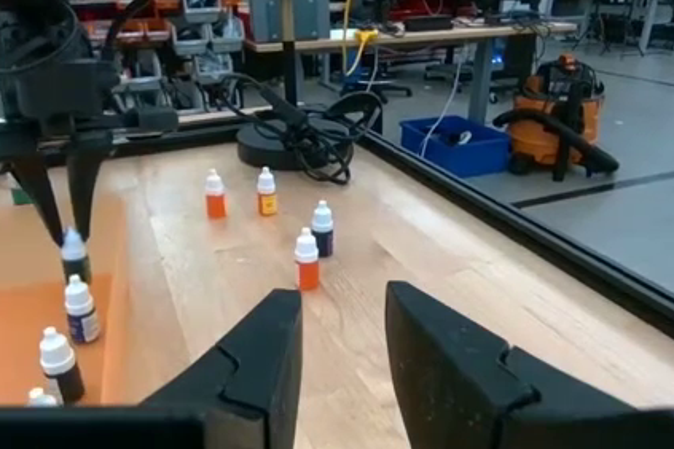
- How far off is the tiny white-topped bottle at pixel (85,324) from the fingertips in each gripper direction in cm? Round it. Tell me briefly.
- 15 cm to the left, 14 cm down and 20 cm forward to get there.
